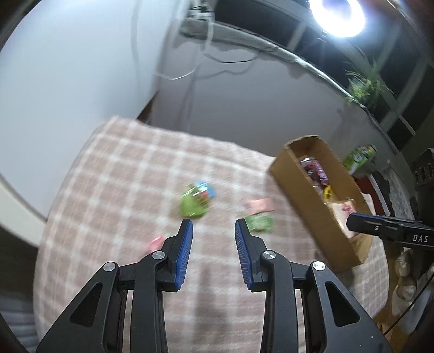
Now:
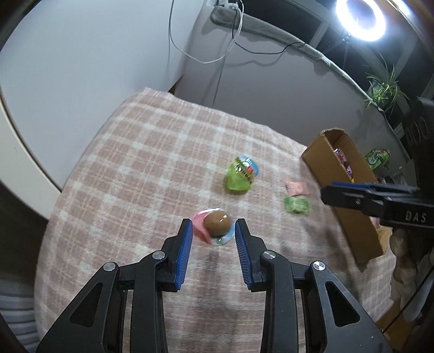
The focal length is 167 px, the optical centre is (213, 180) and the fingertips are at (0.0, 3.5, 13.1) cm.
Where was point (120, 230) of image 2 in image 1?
[94, 254]
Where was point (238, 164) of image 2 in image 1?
[193, 189]
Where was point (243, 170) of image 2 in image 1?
[199, 195]
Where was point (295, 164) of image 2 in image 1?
[260, 179]
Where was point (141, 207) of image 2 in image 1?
[109, 234]
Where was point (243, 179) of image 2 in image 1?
[198, 204]
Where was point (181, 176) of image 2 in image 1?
[141, 205]
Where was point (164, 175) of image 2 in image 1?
[127, 205]
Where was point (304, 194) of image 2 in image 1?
[267, 211]
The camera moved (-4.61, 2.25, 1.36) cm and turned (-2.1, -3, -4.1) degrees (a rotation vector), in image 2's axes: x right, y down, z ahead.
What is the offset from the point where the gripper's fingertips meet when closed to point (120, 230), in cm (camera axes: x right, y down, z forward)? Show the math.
Same point in image 1: (94, 254)
Lens distortion: too large to triangulate
Depth by eye ≈ 13.9 cm
Right of the camera ≈ -9.1 cm
Down from the camera ≈ 4.8 cm
From the fingertips = (right, down, depth) − fingertips = (-9.1, 4.8, 13.9) − (0.0, 3.5, 13.1) = (-9.1, 1.3, 0.8) cm
Between the fingers? no
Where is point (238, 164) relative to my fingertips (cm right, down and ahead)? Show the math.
Same point in image 1: (193, 189)
Lens distortion: small
Without the rotation = (193, 189) rotated by (2.1, 3, 4.1) degrees = (201, 182)
Shift in x = 201 − 238 = -37 px
Pixels from centre = 201 − 213 = -12 px
Depth = (focal length × move right − pixels from centre × move ahead) ÷ shift = (167 × (-4.61) − (-12) × 1.36) ÷ (-37) = (-769.87 − (-16.32)) ÷ (-37) = -753.55 ÷ (-37) = 20.4 cm
Right of the camera = (x − centre x) × depth ÷ focal length = (238 − 213) × 20.4 ÷ 167 = 3.1 cm
Down from the camera = (y − centre y) × depth ÷ focal length = (164 − 180) × 20.4 ÷ 167 = -2.0 cm
From the fingertips = (right, down, depth) − fingertips = (3.1, -2.0, 20.4) − (0.0, 3.5, 13.1) = (3.1, -5.5, 7.3) cm
Between the fingers? no
